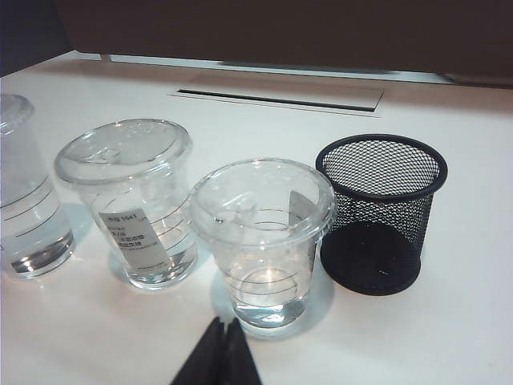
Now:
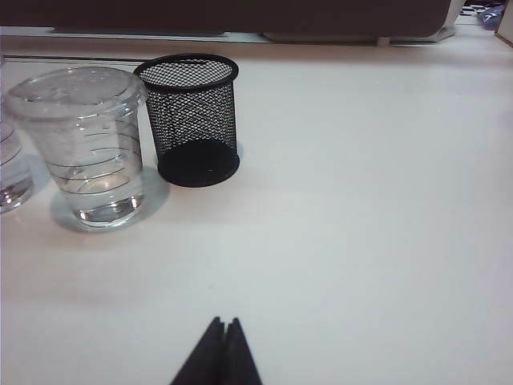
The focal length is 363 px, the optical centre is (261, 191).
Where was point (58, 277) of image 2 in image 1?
out of view
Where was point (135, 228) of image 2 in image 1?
[294, 343]
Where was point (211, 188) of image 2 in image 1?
[382, 299]
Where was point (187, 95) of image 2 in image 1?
[379, 205]
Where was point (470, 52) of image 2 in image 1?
out of view
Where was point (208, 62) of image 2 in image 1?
[401, 148]
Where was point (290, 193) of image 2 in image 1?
[492, 334]
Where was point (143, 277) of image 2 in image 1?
out of view
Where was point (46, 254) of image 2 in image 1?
hidden
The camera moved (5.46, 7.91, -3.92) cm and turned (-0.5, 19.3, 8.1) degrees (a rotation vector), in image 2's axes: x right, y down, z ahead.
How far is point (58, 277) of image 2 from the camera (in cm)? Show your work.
In image 1: out of view, so can't triangulate
Depth by eye ≈ 26.4 cm
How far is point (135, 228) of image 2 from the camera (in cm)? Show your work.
In image 1: (294, 343)
Lens distortion: small
Without the rotation = (294, 343) rotated by (0.5, -19.3, -8.1) degrees = (192, 344)
Disparity in y = 344 − 228 = 116 px
Pixels from centre = 344 − 191 = 153 px
Depth = (focal length × move down − pixels from centre × move ahead) / disparity = (363 × 7.91 − 153 × (-3.92)) / 116 = (2871.33 − (-599.76)) / 116 = 3471.09 / 116 = 29.9 cm
